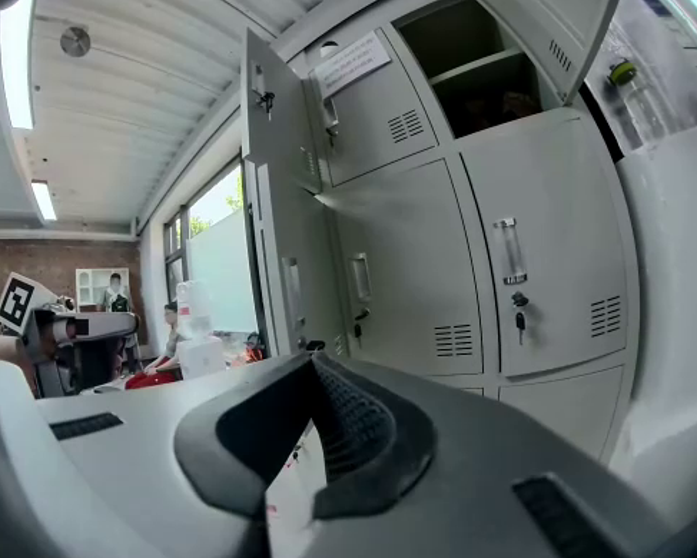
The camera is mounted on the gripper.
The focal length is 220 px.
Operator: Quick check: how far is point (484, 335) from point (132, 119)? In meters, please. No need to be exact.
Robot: 2.78 meters
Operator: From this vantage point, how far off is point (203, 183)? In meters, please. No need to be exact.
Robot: 2.18 meters
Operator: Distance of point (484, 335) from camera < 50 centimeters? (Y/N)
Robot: Y
